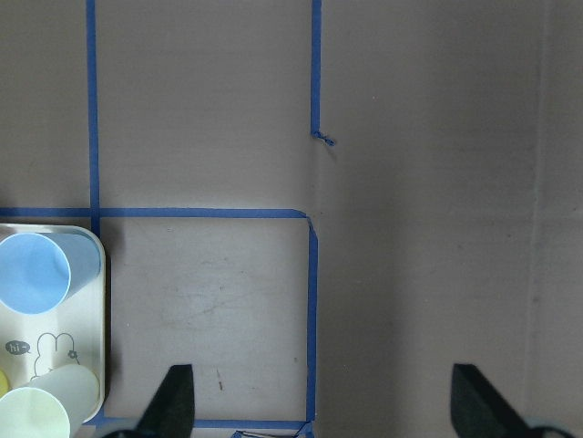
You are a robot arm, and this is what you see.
Turning the image 90 degrees counterclockwise, in which half would the white cup at (37, 414) land, bottom or top?
A) top
B) bottom
B
Which way should the gripper drift, left or right, to steer clear of the white cup at (37, 414)?
A) left
B) right
B
Should a hand pushing the blue cup at (32, 273) toward the gripper rest on its right side, camera's view?
A) yes
B) no
B
